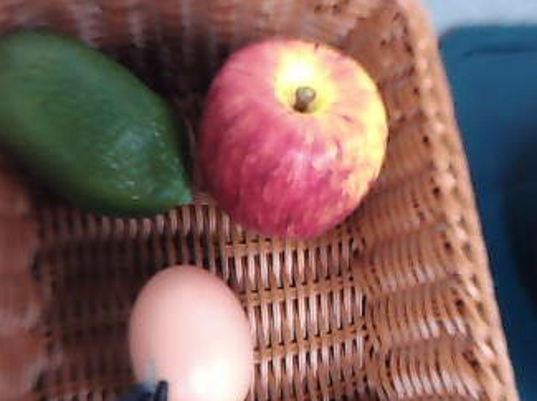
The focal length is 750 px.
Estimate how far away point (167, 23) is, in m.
0.297
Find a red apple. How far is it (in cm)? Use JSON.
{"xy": [294, 122], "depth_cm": 25.8}
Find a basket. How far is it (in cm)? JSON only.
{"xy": [15, 286], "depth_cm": 27.7}
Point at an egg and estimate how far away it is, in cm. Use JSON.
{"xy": [187, 329], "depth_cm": 26.4}
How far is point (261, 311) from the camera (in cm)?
31.1
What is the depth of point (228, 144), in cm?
26.0
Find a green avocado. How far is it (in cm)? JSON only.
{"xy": [88, 129], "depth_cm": 25.6}
